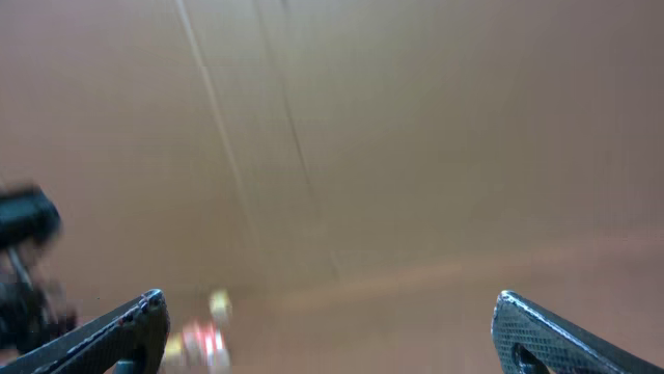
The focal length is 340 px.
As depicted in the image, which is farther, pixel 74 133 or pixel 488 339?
pixel 74 133

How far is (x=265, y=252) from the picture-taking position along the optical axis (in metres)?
0.70

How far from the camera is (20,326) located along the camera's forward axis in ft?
1.09

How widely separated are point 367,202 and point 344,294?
17.1 cm

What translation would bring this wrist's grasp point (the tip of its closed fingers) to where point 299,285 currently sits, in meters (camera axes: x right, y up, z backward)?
(-0.058, -0.158, -0.557)

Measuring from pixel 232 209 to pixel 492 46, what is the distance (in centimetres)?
55.0

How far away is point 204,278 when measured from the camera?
2.471ft

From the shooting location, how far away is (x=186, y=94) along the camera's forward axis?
64.2 cm

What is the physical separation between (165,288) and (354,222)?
0.49 meters

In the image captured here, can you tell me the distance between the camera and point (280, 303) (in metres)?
0.60

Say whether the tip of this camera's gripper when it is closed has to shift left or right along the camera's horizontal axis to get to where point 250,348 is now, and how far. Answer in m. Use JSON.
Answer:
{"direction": "left", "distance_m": 0.117}

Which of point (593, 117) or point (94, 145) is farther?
point (94, 145)

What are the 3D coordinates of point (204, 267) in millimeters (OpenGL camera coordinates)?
(-276, -182, -745)

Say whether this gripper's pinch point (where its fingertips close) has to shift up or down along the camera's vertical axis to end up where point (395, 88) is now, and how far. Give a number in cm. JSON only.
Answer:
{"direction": "up", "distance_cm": 19.7}

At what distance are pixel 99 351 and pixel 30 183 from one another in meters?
0.98

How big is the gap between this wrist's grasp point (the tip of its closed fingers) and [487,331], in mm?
380

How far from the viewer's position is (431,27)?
1.736ft

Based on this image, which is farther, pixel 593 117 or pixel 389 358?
pixel 593 117

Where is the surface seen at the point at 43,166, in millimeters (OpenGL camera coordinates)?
(-663, 43, -771)

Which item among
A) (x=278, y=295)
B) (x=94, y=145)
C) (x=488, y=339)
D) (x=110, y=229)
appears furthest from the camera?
(x=110, y=229)

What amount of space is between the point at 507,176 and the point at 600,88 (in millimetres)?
181

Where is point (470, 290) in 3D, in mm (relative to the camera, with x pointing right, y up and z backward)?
(203, -150, -481)

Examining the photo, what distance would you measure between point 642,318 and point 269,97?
59.1cm

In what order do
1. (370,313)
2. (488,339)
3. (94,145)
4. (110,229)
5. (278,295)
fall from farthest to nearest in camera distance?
1. (110,229)
2. (94,145)
3. (278,295)
4. (370,313)
5. (488,339)

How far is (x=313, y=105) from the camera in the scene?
1.966ft

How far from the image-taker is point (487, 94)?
540mm

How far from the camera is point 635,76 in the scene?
0.49 metres
